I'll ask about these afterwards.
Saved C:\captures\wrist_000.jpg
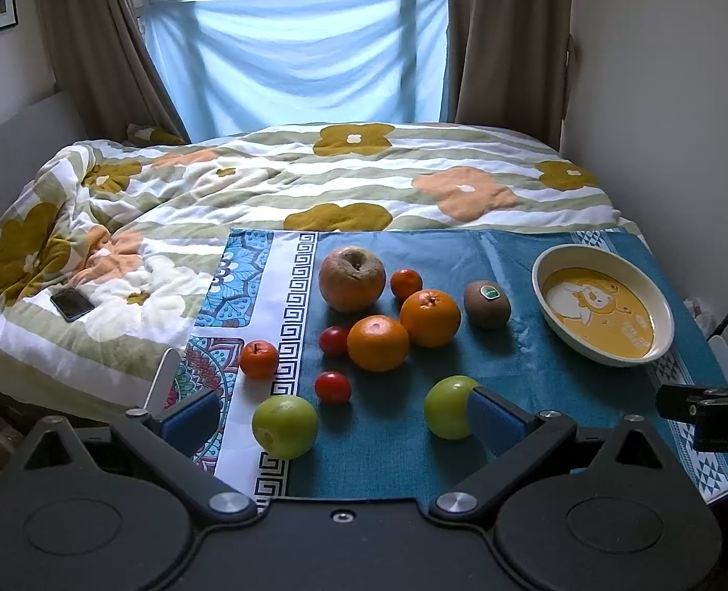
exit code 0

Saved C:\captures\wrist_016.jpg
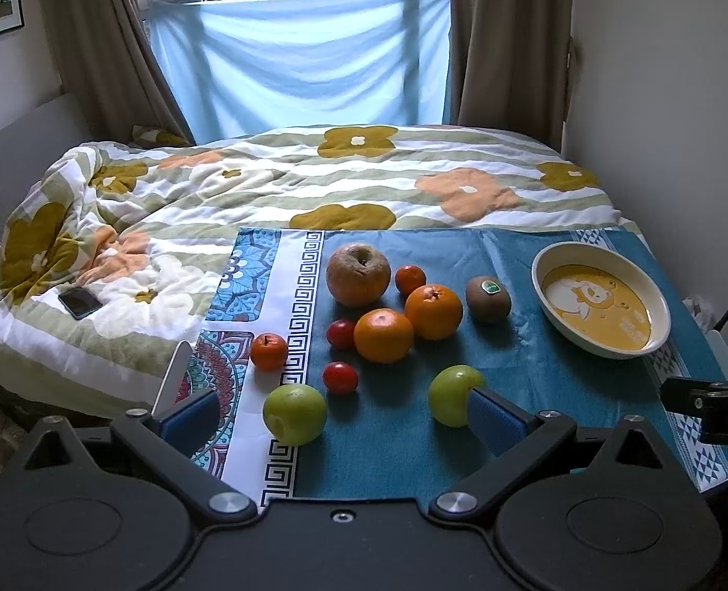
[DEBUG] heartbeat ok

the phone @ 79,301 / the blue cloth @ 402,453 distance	822 mm.
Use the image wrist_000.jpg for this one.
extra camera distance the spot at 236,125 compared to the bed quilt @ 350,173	502 mm.
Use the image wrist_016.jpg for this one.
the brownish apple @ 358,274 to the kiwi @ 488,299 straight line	142 mm.
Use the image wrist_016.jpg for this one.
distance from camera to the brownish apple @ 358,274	402 mm.
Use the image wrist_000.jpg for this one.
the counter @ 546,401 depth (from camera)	333 mm.
